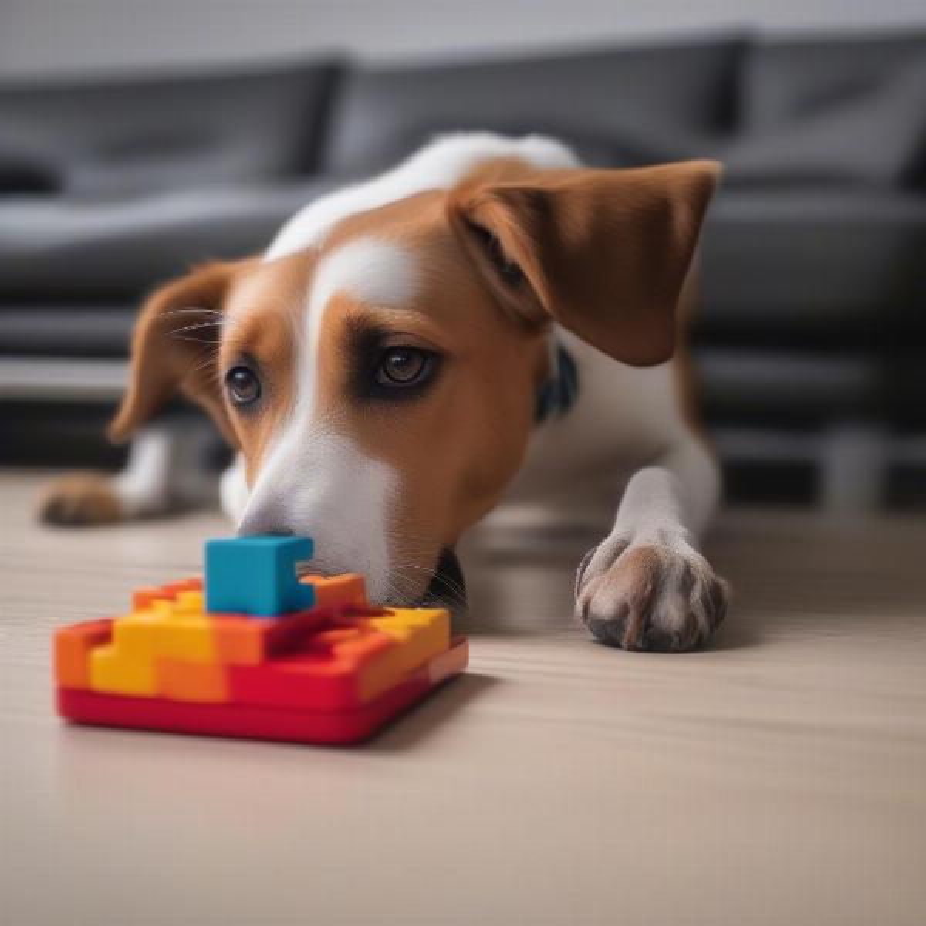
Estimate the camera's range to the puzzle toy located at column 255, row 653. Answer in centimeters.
Estimated at 78.0 centimeters.
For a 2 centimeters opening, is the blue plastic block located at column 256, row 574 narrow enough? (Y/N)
N.
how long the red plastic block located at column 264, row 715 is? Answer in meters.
around 0.178 meters
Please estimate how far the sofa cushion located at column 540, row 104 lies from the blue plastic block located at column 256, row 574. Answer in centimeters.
My estimate is 177.2 centimeters.
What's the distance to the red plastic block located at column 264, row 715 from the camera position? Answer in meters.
I'd estimate 0.794 meters.
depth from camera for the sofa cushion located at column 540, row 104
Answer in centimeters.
About 249.2 centimeters.
